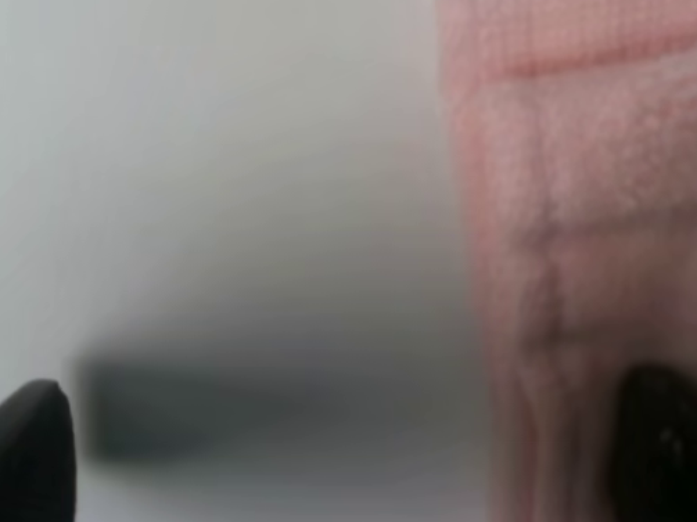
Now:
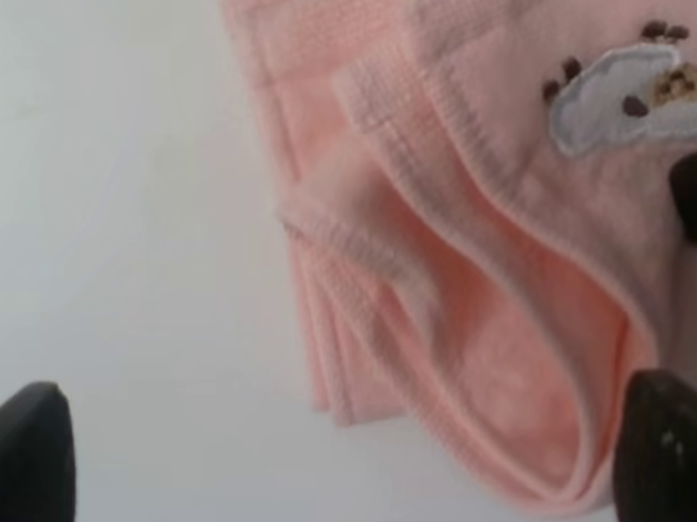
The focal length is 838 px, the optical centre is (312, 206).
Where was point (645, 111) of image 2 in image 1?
out of view
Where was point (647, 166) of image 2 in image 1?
out of view
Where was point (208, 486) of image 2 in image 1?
out of view
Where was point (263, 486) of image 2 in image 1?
out of view
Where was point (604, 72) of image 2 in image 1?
out of view
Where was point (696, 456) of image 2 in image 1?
on the gripper
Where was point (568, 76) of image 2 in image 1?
out of view
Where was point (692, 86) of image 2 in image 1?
out of view
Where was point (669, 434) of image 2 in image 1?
on the gripper
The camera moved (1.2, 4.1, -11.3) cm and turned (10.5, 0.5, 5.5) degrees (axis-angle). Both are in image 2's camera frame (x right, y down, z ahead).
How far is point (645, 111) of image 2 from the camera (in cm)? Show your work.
Same point in image 1: out of view, so can't triangulate
Depth ≈ 20.3 cm
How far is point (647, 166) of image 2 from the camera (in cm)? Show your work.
Same point in image 1: out of view, so can't triangulate
Depth ≈ 20.5 cm
